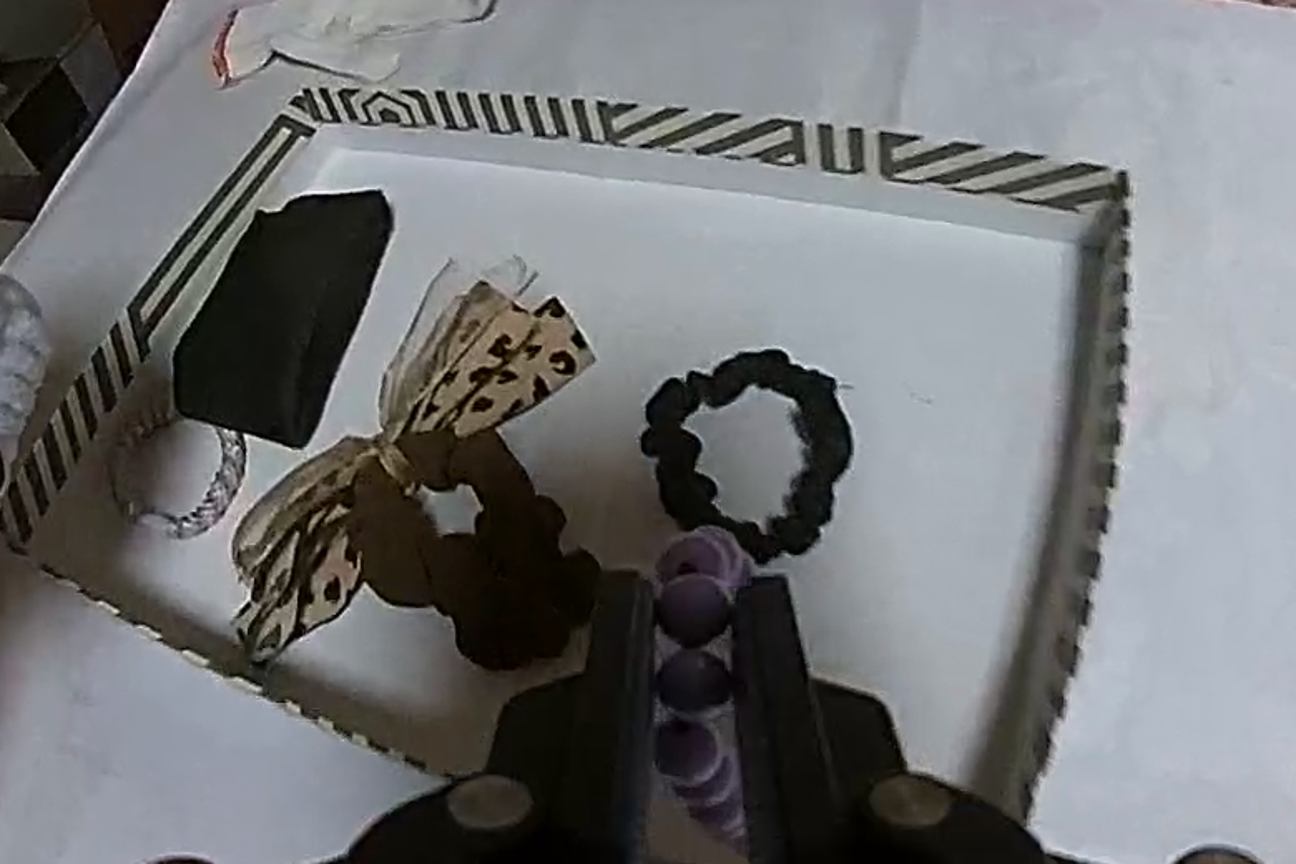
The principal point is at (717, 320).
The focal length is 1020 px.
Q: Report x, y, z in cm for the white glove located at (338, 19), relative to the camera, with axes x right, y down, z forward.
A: (-17.8, -17.0, 49.7)
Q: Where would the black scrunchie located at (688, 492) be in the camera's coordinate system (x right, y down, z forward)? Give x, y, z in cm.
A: (0.4, 4.2, 28.6)
